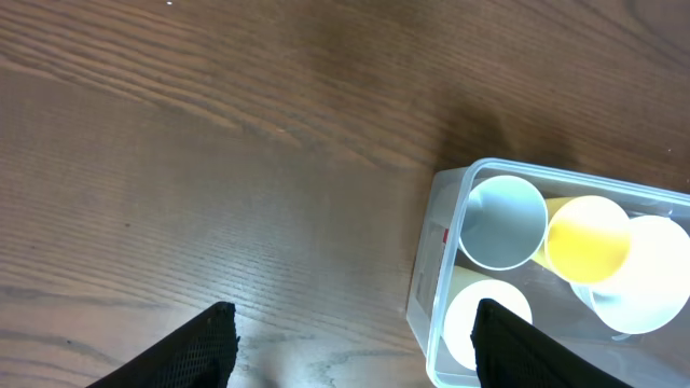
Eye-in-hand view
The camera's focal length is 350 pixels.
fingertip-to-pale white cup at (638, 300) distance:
41.5 cm
